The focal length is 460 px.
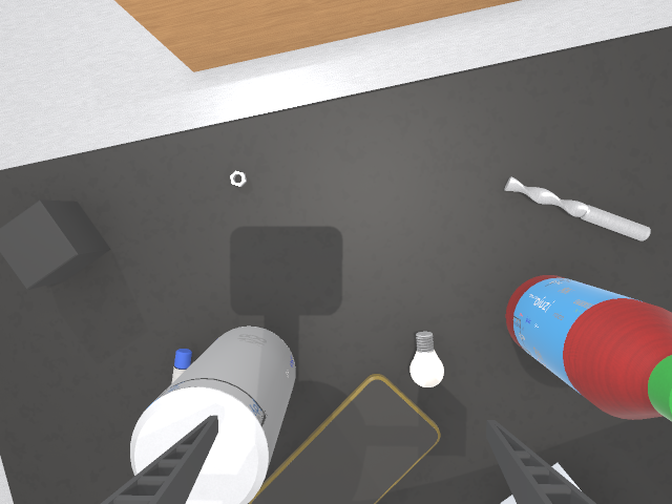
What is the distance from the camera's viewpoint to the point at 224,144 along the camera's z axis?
1.046ft

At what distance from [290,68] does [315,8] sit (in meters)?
0.217

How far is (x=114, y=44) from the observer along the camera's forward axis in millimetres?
1124

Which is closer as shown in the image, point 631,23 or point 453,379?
point 453,379

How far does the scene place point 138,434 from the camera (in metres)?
0.211

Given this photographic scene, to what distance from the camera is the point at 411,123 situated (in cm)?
31.4

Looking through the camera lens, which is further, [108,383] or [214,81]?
[214,81]

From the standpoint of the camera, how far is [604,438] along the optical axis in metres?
0.331

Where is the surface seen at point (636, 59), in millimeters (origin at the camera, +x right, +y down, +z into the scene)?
(203, -130, 307)

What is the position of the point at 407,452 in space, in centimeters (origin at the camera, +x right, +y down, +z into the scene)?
(5.2, 14.4, 32.7)

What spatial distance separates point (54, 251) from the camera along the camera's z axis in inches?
11.28

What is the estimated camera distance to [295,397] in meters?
0.334

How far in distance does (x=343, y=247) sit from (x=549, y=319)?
139 mm

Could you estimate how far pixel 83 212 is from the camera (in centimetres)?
32.3

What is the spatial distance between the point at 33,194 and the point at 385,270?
258 mm

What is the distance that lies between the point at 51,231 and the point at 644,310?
1.098 ft

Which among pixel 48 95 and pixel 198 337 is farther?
pixel 48 95
